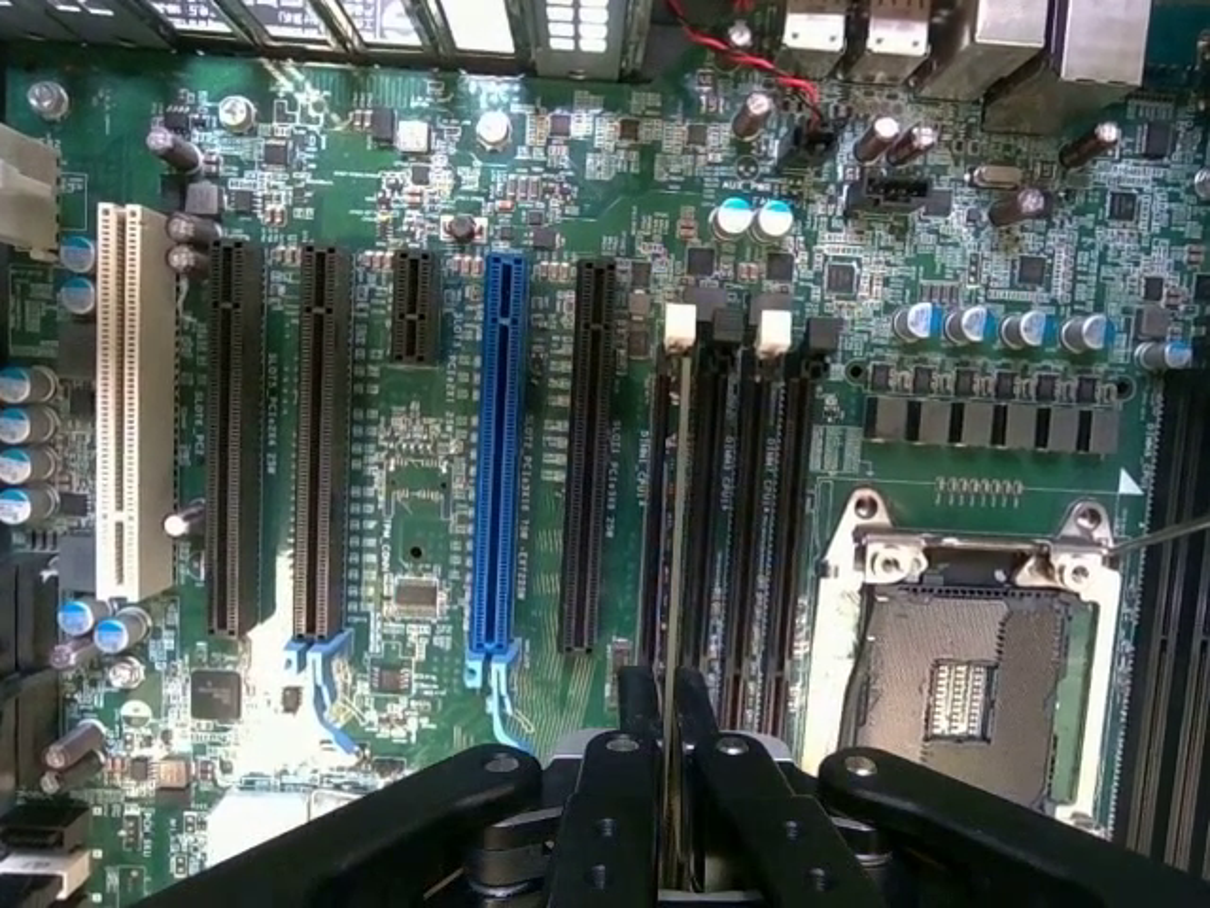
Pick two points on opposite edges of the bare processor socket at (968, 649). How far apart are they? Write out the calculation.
Real size ≈ 7.8 cm
Edge pixels: (813, 636), (1116, 663)
Apparent size = sqrt((1116 - 813)^2 + (663 - 636)^2) = 304 px
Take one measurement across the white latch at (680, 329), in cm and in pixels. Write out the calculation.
Real size ≈ 1.1 cm
Edge pixels: (680, 303), (680, 352)
Apparent size = 352 - 303 = 49 px
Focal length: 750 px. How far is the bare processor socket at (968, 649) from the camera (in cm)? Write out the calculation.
Distance from the camera = focal length * real size / apparent size = 750 * 7.8 / 304 = 19.2 cm
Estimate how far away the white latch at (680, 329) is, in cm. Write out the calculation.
Distance from the camera = focal length * real size / apparent size = 750 * 1.1 / 49 = 16.8 cm
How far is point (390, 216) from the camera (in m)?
0.172
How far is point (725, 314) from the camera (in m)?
0.159
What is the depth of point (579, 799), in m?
0.092
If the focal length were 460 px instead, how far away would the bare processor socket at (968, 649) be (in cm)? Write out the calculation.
Distance from the camera = focal length * real size / apparent size = 460 * 7.8 / 304 = 11.8 cm
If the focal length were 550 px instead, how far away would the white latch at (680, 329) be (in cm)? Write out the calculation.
Distance from the camera = focal length * real size / apparent size = 550 * 1.1 / 49 = 12.3 cm
